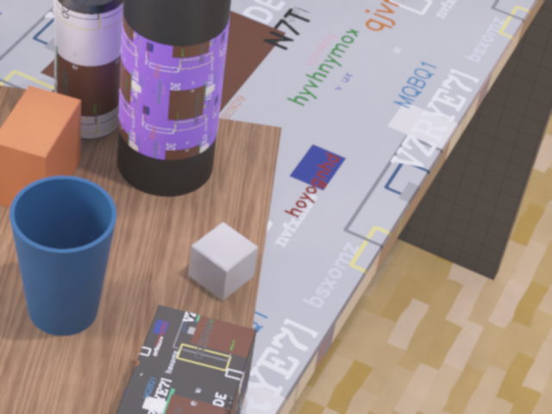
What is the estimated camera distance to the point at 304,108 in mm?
1178

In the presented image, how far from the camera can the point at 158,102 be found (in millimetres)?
1018

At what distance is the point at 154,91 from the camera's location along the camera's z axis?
3.321ft

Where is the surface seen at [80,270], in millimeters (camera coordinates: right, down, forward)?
(-128, 42, 926)

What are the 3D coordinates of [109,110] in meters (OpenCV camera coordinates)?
(-0.130, -0.075, 1.103)

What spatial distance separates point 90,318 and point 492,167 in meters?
0.971

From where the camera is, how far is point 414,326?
1.909 meters

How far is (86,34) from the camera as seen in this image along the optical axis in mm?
1040

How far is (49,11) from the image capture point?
1.229m

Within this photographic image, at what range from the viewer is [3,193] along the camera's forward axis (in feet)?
3.452

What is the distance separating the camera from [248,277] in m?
1.033

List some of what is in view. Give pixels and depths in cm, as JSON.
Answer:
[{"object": "cup", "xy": [63, 273], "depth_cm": 92.4}]

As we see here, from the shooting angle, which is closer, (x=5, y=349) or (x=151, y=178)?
(x=5, y=349)

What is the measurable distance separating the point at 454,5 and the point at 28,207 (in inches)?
20.27

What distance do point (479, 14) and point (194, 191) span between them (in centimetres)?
35.9

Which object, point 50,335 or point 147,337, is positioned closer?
point 147,337

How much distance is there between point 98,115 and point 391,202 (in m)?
0.239
